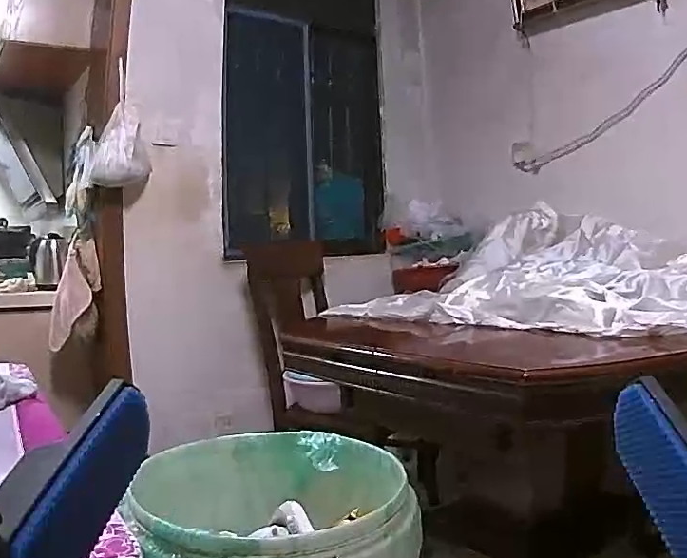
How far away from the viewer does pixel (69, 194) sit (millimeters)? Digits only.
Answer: 1821
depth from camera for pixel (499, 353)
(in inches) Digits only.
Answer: 34.0
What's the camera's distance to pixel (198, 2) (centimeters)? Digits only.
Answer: 184.4
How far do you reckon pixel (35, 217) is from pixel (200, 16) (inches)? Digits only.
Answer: 60.0
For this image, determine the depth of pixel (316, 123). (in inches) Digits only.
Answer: 91.6
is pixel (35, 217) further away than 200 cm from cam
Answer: Yep
